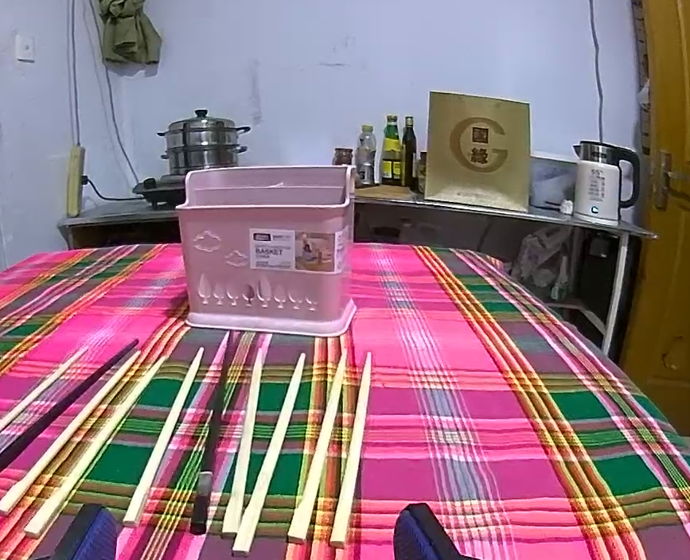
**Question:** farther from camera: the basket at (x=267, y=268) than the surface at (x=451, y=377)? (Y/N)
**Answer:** Y

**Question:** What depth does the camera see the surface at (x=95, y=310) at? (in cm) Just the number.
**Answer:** 46

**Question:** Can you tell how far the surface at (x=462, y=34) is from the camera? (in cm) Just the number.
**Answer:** 162

